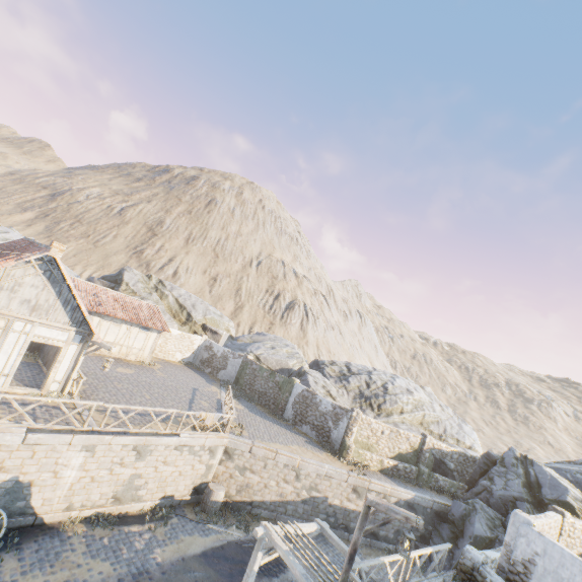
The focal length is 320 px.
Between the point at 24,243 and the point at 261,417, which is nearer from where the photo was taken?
the point at 24,243

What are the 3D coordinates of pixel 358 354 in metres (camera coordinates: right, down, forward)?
(15.92, 15.03, 76.06)

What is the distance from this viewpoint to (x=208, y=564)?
12776 mm

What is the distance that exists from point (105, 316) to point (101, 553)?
16043 mm

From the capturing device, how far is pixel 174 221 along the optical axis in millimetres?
70923

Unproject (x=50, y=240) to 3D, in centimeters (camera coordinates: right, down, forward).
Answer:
(-4022, -831, 5475)

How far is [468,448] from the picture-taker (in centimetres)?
2847

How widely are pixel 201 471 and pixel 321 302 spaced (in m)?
61.0

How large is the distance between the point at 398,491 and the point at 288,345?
66.3ft

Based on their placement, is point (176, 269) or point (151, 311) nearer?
point (151, 311)

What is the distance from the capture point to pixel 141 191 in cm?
7938

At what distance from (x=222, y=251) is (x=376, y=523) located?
66.2m

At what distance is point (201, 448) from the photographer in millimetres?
16227

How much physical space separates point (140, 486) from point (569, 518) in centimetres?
1995

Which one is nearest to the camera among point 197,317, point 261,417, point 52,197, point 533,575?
point 533,575

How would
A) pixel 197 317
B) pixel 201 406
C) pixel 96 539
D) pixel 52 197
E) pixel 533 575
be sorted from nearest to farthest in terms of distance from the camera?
pixel 533 575, pixel 96 539, pixel 201 406, pixel 197 317, pixel 52 197

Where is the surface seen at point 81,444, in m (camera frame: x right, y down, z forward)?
(-7.83, 5.77, 12.16)

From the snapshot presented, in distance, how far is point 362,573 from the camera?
8.83 m

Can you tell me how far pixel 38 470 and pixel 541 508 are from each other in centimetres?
2469

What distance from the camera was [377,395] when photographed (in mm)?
30190

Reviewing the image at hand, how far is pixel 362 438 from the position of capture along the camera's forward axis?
22.5 m

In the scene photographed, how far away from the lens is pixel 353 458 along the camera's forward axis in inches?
841

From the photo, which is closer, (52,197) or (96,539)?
(96,539)
